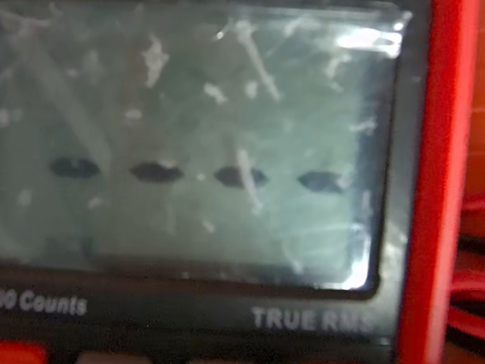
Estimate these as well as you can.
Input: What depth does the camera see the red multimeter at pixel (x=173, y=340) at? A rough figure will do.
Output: about 3 inches
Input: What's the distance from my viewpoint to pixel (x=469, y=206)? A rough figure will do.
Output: about 4 inches
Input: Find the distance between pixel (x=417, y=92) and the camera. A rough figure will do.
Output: about 3 inches
